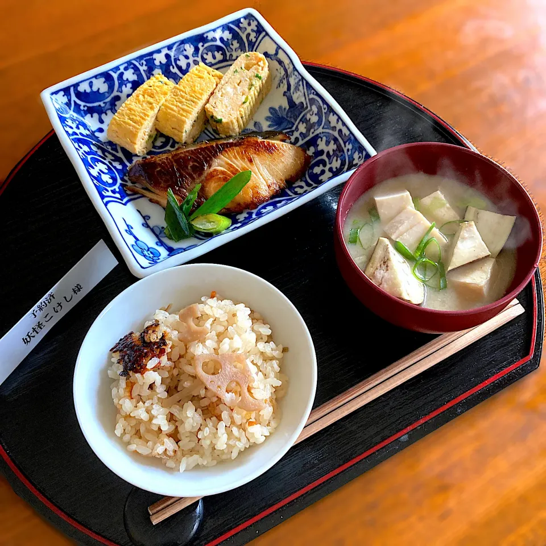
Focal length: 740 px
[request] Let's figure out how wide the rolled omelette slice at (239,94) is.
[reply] ~0.028 meters
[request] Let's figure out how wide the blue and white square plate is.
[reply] ~0.166 meters
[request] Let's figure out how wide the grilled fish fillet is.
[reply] ~0.041 meters
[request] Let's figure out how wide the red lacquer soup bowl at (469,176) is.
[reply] ~0.104 meters
